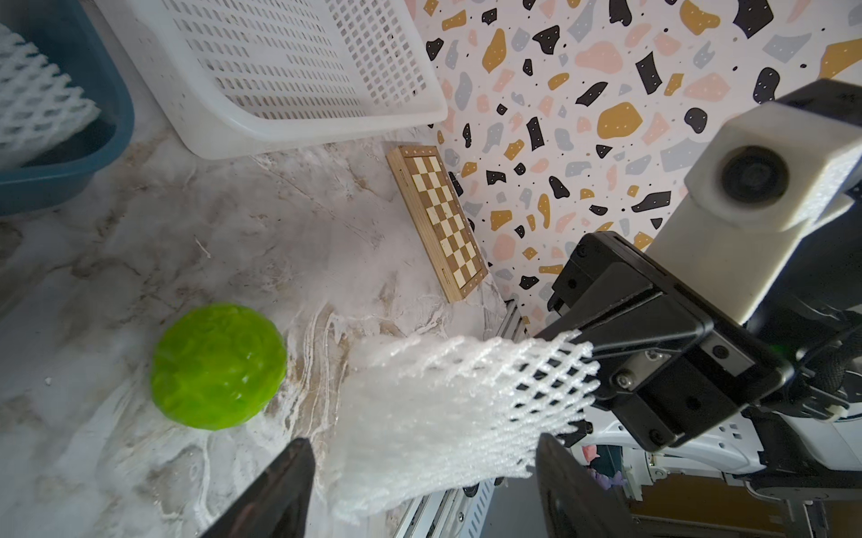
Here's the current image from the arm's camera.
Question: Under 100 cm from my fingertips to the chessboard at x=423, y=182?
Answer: Yes

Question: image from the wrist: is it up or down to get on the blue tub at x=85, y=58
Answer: up

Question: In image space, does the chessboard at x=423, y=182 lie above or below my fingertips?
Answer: Above

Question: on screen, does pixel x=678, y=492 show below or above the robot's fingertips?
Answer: Below

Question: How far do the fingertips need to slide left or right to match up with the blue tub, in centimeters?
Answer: left 18.0

